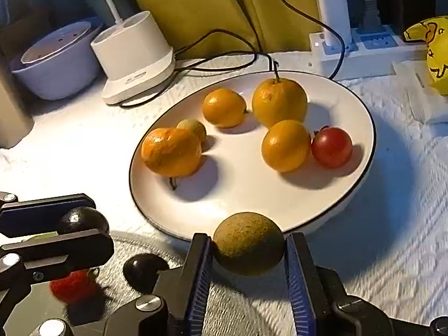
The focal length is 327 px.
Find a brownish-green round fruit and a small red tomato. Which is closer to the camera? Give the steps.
Brownish-green round fruit: at (248, 253), depth ~ 11.4 cm
Small red tomato: at (332, 147), depth ~ 20.6 cm
Comparison: 11.4 < 20.6
Answer: brownish-green round fruit
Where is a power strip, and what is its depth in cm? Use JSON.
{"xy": [363, 49], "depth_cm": 29.4}
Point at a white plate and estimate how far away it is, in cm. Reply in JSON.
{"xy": [366, 150], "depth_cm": 20.0}
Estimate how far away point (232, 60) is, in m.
0.40
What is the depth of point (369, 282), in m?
0.16
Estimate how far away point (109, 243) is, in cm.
13.4
